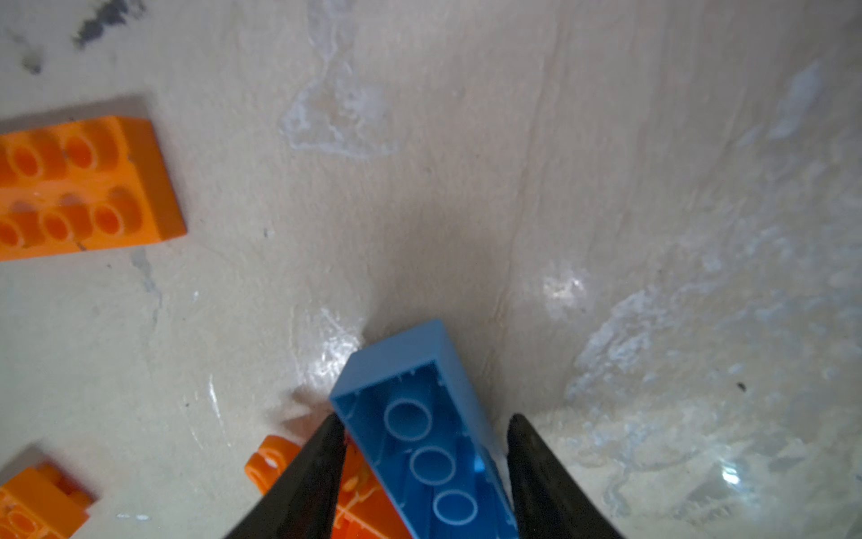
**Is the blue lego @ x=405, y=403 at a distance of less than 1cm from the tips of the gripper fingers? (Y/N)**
N.

